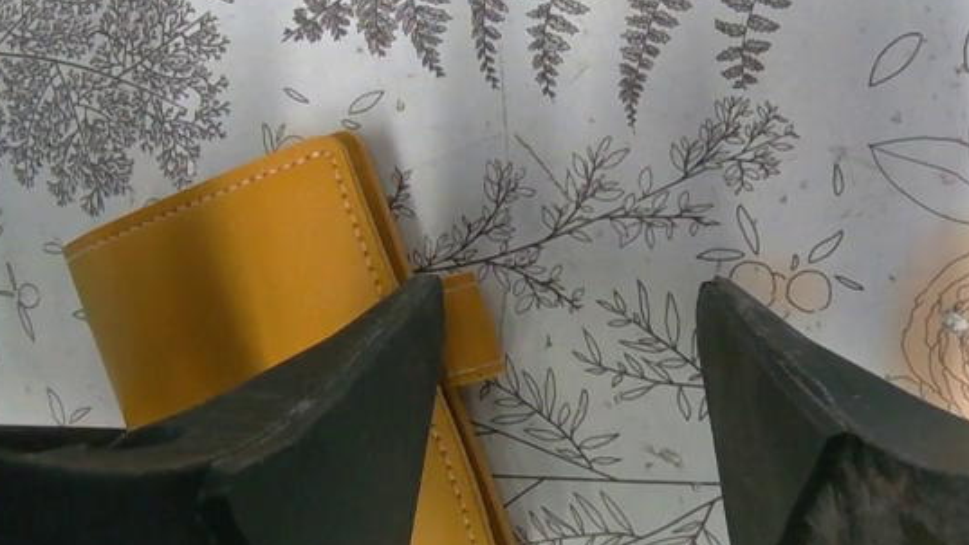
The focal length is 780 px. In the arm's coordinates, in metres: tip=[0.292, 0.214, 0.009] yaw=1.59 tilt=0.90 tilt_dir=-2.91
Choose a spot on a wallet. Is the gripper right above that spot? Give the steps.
Wallet: at (224, 278)
Where the gripper would land: (584, 291)
Gap right in the picture: about -0.067 m
Gap up in the picture: about 0.003 m
Picture right, in the arm's axes = (cos(yaw), sin(yaw)) = (cos(1.59), sin(1.59)) = (-0.019, 1.000)
Picture up, in the arm's axes = (-sin(yaw), cos(yaw)) = (-1.000, -0.019)
Move = gap right * picture right + gap up * picture up = -0.067 * (-0.019, 1.000) + 0.003 * (-1.000, -0.019) = (-0.002, -0.067) m
Goal = tip + move = (0.292, 0.214) + (-0.002, -0.067) = (0.290, 0.147) m
Distance to move = sqrt((-0.002)^2 + (-0.067)^2) = 0.067 m
Lined up (within 0.02 m)? 0.067 >= 0.02, so no
